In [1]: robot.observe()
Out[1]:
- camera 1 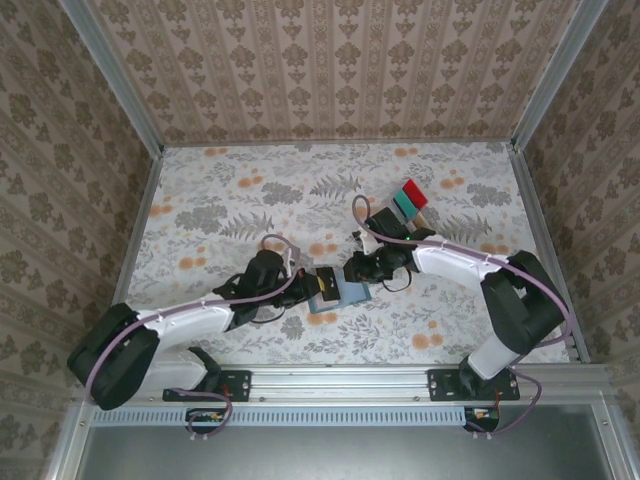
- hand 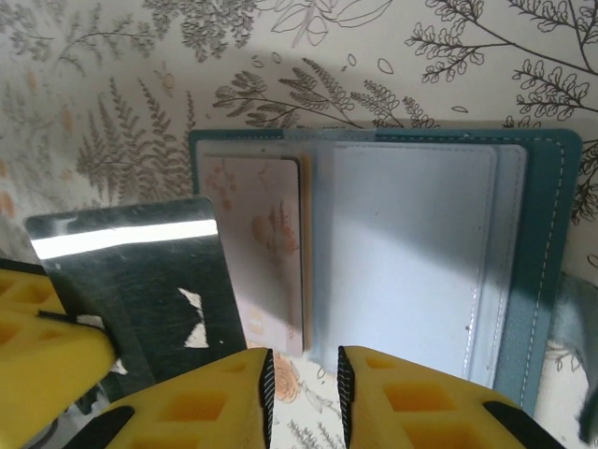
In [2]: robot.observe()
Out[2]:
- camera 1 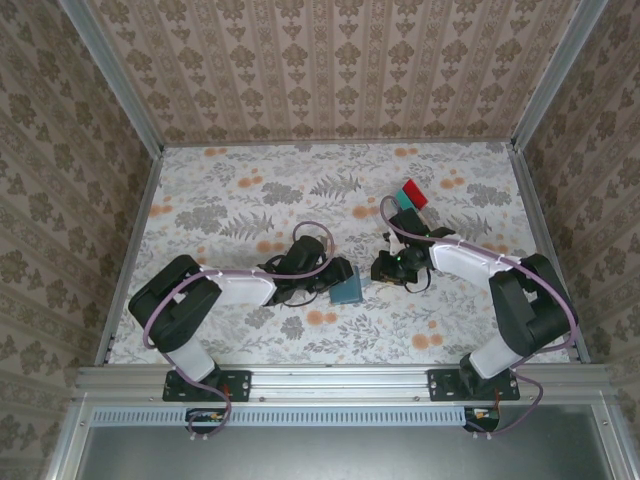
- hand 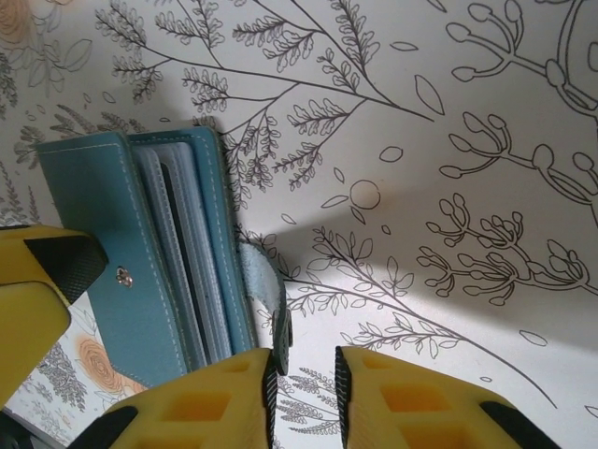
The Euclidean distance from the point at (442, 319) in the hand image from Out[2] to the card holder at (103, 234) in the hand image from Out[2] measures 11.9 cm.
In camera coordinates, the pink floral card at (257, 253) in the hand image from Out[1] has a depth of 15.8 cm.
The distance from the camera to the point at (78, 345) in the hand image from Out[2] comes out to 22.2 cm.
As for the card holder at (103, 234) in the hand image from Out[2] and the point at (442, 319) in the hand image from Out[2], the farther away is the card holder at (103, 234) in the hand image from Out[2].
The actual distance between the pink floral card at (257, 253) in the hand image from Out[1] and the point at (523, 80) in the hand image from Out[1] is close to 11.3 cm.
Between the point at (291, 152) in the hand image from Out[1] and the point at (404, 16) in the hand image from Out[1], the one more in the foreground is the point at (404, 16) in the hand image from Out[1].
